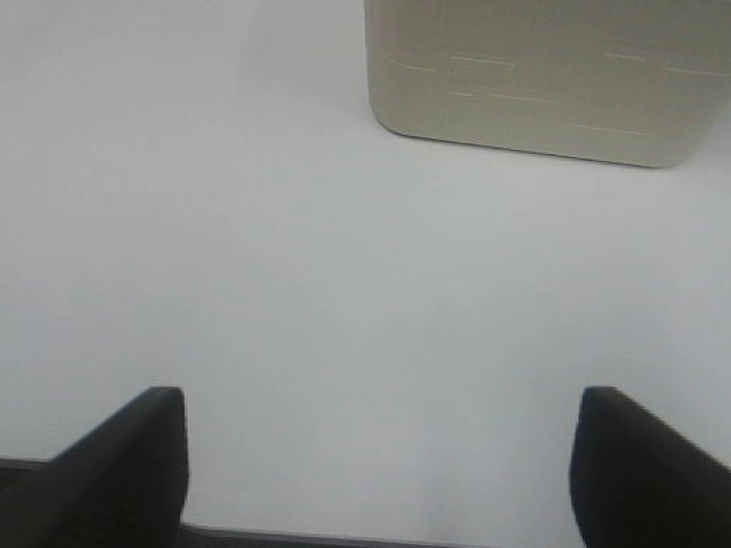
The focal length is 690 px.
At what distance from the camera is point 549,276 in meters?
0.383

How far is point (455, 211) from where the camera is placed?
0.406 meters

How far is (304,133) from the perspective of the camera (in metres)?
0.437

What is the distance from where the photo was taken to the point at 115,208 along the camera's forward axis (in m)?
0.406

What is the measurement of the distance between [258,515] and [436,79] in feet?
0.783

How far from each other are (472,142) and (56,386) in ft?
0.879

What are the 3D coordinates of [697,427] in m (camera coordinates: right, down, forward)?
(0.161, 0.075, 0.338)

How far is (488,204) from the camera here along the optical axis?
0.409m

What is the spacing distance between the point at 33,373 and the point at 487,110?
276 millimetres

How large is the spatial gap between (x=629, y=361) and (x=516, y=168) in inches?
5.30

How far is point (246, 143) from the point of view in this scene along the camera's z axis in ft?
1.416

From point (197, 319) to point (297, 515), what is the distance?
11.4 cm

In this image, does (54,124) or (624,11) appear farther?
(54,124)

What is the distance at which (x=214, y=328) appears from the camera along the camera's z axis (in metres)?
0.366

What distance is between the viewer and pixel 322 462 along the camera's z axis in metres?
0.330

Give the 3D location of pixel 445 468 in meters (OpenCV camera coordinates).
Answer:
(0.038, 0.091, 0.328)

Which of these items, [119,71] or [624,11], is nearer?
[624,11]

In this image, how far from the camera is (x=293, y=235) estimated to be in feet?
1.300

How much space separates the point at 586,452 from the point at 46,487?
0.080 m

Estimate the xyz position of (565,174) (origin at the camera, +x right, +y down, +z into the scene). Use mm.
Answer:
(122, -61, 420)
